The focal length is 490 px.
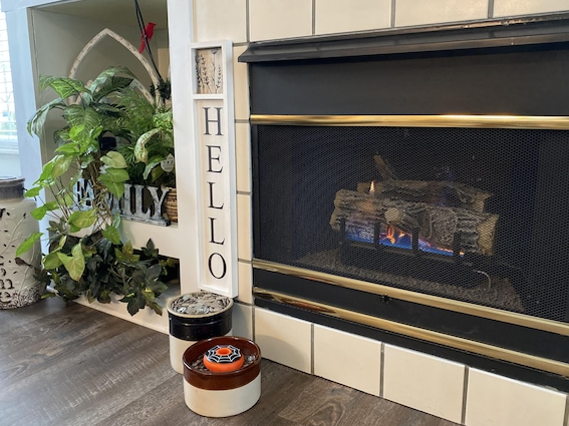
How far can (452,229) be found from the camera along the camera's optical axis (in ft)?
3.95

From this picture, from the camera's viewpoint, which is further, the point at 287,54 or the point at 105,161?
the point at 105,161

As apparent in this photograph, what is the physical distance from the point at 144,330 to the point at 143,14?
1.33 m

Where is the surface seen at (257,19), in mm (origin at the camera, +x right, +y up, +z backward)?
(-75, 539, -1355)

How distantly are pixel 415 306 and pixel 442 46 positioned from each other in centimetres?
63

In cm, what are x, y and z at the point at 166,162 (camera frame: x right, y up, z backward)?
(-41, 17, -169)

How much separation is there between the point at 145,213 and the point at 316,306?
75 cm

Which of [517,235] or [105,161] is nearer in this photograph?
[517,235]

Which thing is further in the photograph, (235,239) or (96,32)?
(96,32)

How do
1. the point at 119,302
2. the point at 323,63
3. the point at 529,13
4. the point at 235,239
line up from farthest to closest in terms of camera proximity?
1. the point at 119,302
2. the point at 235,239
3. the point at 323,63
4. the point at 529,13

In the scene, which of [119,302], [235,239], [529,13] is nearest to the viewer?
[529,13]

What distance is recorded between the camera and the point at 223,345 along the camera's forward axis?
138cm

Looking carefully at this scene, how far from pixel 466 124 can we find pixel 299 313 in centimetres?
72

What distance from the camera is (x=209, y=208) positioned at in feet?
5.11

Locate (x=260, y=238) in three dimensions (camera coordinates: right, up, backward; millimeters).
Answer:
(-73, -76, -1490)

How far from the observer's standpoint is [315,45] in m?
1.25

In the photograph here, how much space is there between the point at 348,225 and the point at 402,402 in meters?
0.49

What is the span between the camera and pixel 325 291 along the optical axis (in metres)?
1.39

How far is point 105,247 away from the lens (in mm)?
1792

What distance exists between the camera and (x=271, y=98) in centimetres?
137

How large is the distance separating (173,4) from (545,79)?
109cm

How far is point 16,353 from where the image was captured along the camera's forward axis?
1.59 meters

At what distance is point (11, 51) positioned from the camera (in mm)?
2088
